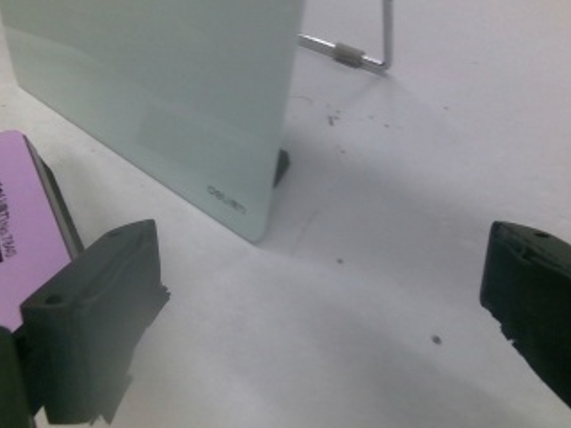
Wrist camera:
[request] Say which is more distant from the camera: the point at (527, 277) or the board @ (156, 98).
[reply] board @ (156, 98)
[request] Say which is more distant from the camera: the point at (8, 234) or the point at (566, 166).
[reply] point at (566, 166)
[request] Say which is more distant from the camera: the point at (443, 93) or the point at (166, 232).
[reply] point at (443, 93)
